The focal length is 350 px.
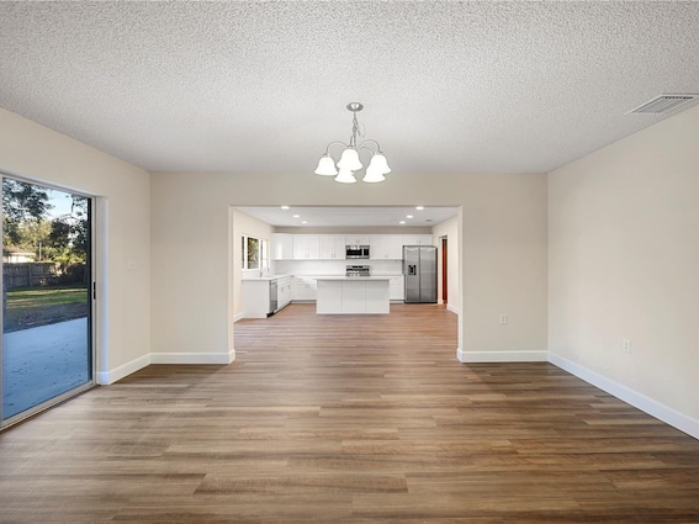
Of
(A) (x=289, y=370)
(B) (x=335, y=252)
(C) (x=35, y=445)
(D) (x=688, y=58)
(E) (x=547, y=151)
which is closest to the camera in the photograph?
(D) (x=688, y=58)

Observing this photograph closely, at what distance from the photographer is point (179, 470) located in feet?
7.21

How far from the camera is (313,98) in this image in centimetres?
236

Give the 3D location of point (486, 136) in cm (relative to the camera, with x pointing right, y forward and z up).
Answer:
(121, 307, 111)

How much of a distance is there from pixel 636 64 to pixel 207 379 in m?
4.38

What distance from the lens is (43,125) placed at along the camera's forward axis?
2949 mm

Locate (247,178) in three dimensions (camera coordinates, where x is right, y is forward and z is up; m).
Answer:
(-1.25, 4.39, 1.03)

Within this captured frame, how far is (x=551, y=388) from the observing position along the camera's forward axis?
135 inches

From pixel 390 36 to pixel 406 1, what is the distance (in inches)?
8.5

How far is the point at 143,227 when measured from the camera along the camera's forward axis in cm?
432

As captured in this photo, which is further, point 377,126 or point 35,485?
point 377,126

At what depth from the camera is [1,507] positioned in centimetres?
191

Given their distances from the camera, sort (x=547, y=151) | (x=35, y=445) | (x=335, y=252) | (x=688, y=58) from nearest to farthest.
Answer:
(x=688, y=58) < (x=35, y=445) < (x=547, y=151) < (x=335, y=252)

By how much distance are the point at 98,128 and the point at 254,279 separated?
16.6 feet

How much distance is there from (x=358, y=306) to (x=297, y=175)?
4635 millimetres

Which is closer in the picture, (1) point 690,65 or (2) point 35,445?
(1) point 690,65

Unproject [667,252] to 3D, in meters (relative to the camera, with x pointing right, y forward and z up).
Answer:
(2.51, 2.70, 0.08)

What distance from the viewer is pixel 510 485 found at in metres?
1.99

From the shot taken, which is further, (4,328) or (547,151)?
(547,151)

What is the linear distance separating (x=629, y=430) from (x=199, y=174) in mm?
4939

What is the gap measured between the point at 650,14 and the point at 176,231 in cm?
457

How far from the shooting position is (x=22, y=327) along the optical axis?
3021 mm

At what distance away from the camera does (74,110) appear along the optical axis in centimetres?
265
